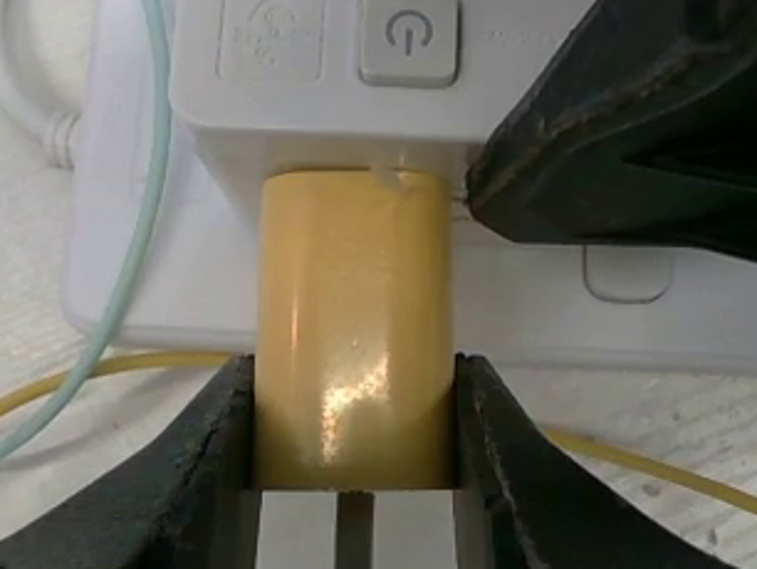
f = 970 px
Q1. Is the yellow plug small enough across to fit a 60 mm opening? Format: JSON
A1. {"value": true}

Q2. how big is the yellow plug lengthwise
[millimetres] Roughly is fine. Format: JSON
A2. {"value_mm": 41}

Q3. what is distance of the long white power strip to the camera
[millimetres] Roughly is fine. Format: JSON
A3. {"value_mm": 185}

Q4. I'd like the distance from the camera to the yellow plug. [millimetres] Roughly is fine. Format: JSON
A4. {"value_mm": 127}

